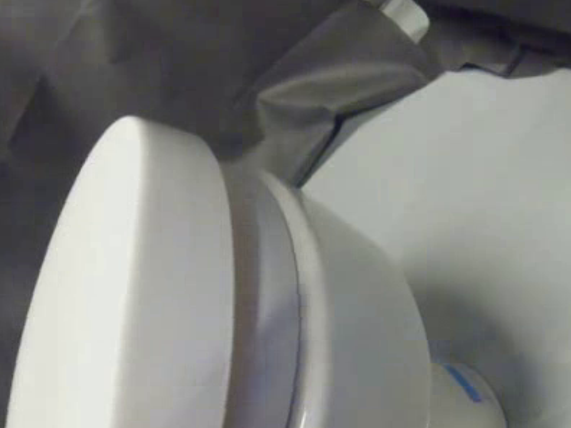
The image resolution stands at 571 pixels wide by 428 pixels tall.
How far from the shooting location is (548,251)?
0.519 m

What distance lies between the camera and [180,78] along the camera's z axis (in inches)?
34.50

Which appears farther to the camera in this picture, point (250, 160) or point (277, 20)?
point (250, 160)

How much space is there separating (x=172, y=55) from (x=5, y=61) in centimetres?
31.8

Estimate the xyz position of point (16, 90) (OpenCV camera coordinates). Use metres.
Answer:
(-0.481, -0.306, 0.740)

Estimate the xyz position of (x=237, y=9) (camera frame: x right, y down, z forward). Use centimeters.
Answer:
(-8.2, -47.5, 82.7)

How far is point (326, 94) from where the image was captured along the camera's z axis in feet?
3.194

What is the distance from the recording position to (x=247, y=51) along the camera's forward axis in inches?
35.07

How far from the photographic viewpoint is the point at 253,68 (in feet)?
3.026

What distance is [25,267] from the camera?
2.799 feet

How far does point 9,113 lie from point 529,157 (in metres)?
0.876

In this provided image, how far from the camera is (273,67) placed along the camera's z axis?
93.6 cm

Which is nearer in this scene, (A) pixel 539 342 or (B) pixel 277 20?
(A) pixel 539 342

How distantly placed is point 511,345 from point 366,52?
741 mm

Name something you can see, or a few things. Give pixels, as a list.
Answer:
- white toilet lid (113,358)
- bowl (356,373)
- seat (264,343)

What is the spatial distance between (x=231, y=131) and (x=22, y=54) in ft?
1.564

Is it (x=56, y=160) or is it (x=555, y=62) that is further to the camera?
(x=56, y=160)

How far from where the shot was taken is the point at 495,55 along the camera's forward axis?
0.708 meters
